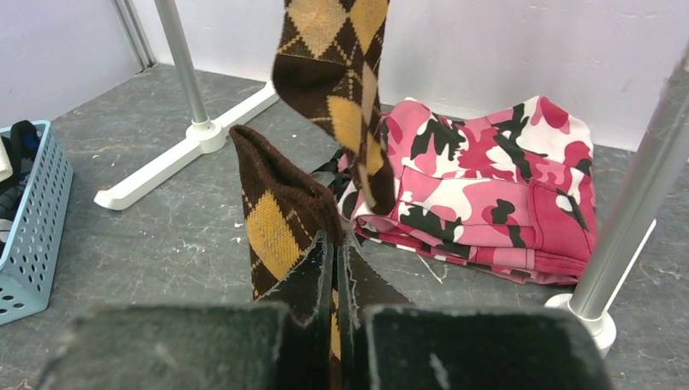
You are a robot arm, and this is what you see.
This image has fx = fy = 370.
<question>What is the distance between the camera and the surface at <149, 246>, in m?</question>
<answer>The depth is 0.448 m.</answer>
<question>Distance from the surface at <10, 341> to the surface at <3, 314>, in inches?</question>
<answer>Close to 1.1 in.</answer>
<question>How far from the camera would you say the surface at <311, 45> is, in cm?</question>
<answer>Close to 23.1 cm.</answer>
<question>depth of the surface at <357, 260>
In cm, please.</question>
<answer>Estimated at 10.8 cm.</answer>
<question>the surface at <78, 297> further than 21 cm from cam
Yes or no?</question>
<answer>yes</answer>
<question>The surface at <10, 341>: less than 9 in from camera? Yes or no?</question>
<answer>no</answer>
